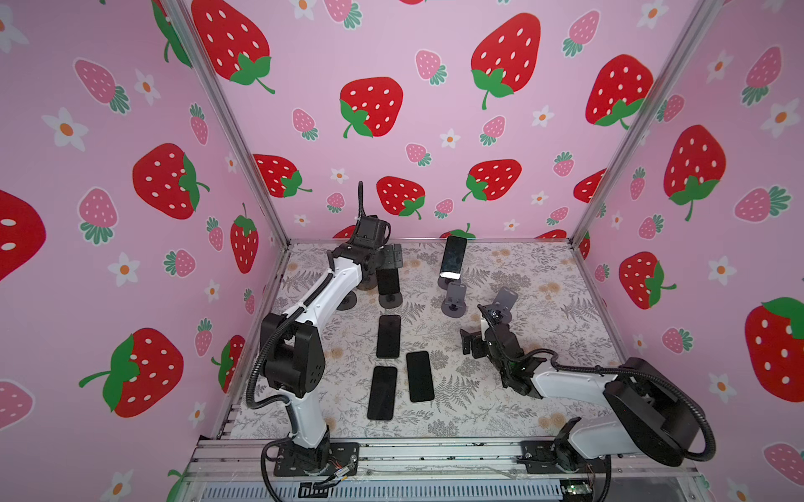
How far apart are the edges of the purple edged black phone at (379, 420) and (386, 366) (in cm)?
14.3
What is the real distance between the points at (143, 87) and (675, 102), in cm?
125.1
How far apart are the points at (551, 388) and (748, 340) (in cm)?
41.2
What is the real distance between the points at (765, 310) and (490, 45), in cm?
82.0
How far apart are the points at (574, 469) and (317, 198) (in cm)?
109.0
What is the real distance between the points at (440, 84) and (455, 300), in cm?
62.6
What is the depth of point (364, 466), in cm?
74.5
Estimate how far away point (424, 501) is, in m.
0.707
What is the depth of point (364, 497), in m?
0.709
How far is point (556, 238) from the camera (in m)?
1.271
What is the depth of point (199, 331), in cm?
78.2
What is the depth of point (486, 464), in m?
0.750
